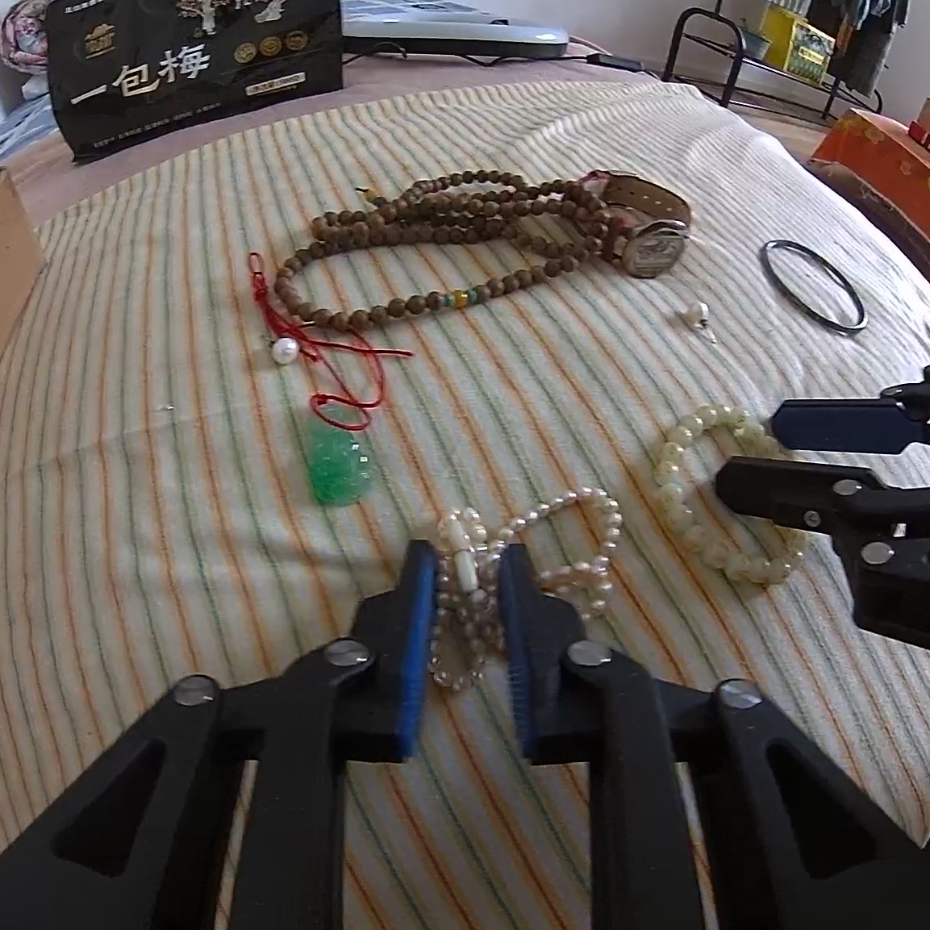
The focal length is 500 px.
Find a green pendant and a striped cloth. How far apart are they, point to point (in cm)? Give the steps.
Green pendant: pixel (338, 452), depth ≈ 13.7 cm
Striped cloth: pixel (140, 529), depth ≈ 11.9 cm
Gap across the image ≈ 6.1 cm
Depth gap = 13.7 − 11.9 = 1.8 cm
Total distance = √(gap across the image² + depth gap²) = √(6.1² + 1.8²) = 6.4 cm
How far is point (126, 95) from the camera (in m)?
0.239
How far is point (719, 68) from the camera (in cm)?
159.9
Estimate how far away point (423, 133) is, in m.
0.255
